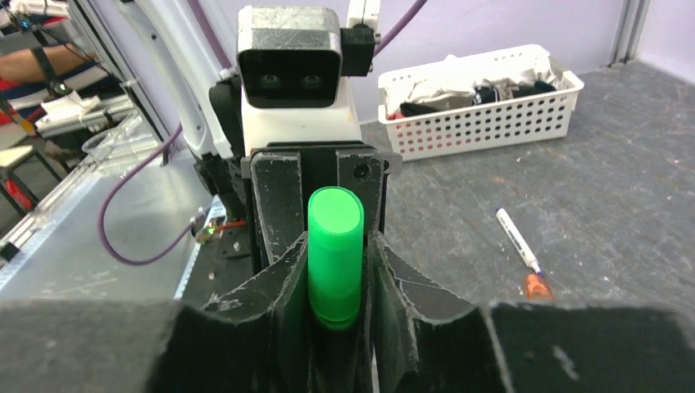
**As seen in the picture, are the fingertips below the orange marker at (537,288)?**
no

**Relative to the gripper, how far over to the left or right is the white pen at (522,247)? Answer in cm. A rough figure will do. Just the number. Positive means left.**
-20

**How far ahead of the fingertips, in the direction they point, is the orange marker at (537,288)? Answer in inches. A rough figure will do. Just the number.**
3

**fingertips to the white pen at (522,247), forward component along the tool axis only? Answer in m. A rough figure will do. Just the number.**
0.13

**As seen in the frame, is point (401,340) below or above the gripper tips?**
below

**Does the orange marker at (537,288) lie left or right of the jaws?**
right

